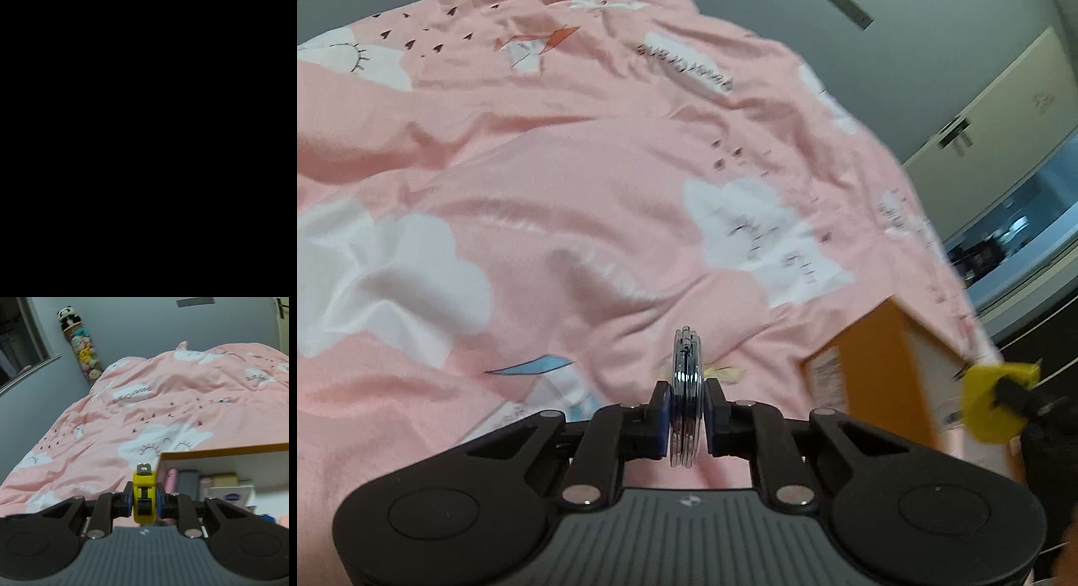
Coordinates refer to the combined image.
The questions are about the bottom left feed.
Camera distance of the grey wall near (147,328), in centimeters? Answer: Approximately 167.7 centimeters.
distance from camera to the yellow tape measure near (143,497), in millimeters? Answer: Approximately 121 millimeters.
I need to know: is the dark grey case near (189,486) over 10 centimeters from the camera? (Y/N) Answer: Y.
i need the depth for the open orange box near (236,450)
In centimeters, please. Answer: Approximately 22.8 centimeters.
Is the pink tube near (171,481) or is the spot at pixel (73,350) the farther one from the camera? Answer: The spot at pixel (73,350).
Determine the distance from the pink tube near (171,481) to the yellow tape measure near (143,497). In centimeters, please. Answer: Approximately 15.1 centimeters.
